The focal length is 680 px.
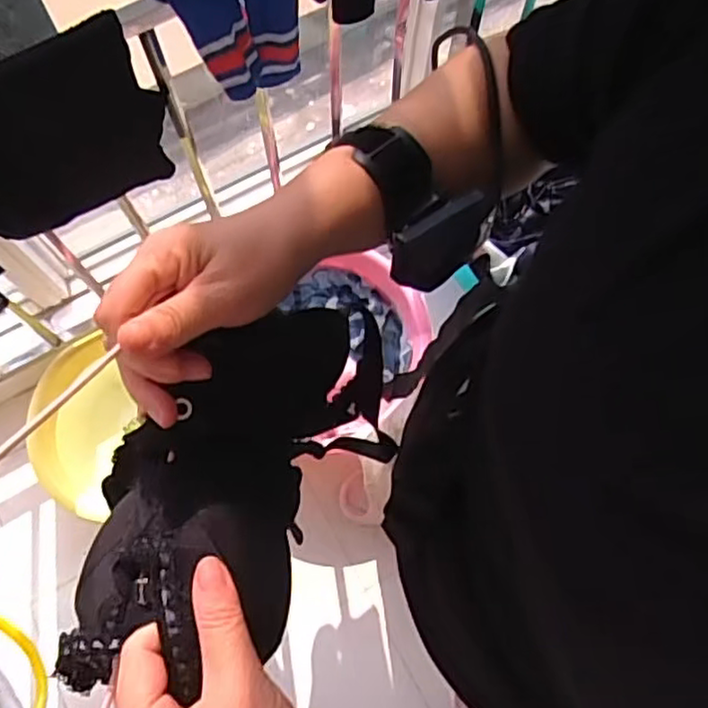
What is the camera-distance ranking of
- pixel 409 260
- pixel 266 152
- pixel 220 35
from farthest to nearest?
pixel 266 152 > pixel 220 35 > pixel 409 260

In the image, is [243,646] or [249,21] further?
[249,21]

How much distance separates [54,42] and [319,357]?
0.539 meters

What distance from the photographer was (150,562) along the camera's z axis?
31.3 centimetres

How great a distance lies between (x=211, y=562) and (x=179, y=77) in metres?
1.470

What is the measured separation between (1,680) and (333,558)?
662 millimetres

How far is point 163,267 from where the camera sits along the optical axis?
0.305m

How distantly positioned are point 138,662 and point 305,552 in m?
1.142

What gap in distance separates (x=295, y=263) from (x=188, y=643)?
0.182 metres

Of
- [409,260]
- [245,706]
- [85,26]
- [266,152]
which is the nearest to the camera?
[245,706]

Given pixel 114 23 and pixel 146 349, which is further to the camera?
pixel 114 23

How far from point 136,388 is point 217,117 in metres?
1.363

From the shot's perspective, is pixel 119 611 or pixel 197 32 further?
pixel 197 32

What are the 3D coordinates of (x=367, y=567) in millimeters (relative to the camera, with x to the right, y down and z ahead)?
(22, 417, 1404)

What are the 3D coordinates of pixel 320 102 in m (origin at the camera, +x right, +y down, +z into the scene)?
(-0.085, -0.639, 1.656)

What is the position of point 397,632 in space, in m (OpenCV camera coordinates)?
(0.078, 0.532, 1.390)

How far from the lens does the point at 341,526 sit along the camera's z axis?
1430mm

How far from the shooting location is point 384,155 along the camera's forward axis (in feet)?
1.210

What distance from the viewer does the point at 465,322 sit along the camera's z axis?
21.29 inches

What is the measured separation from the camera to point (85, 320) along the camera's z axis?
1415 mm

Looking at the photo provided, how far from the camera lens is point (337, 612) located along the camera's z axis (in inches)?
54.04

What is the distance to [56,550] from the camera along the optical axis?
1393 mm

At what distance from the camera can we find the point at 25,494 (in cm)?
143.0
